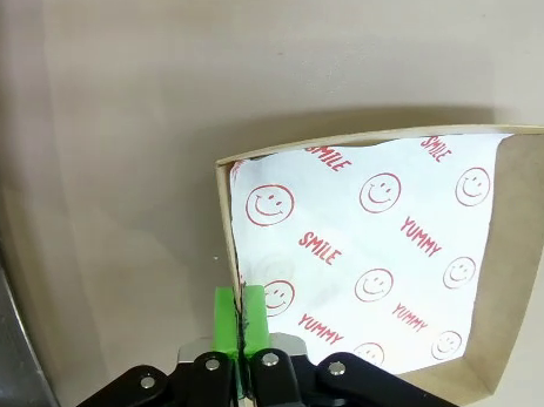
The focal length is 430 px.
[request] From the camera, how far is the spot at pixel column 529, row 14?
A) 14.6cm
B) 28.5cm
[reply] A
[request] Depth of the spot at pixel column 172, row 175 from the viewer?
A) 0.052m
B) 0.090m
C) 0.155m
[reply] C
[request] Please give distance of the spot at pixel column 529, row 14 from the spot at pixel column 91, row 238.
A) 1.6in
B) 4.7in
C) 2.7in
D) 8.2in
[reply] D
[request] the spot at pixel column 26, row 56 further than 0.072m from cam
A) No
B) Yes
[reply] B
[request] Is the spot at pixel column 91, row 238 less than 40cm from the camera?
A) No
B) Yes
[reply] B
